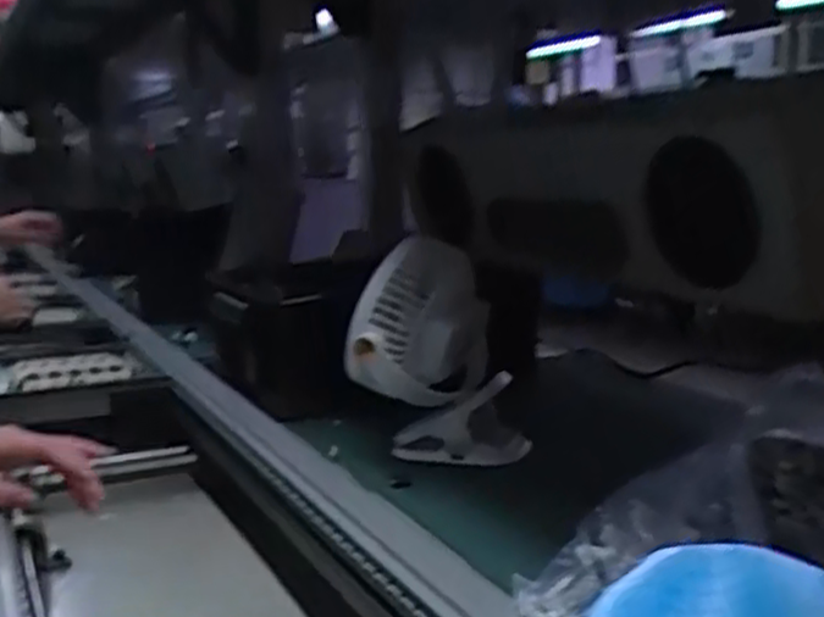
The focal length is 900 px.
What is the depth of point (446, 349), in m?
0.775
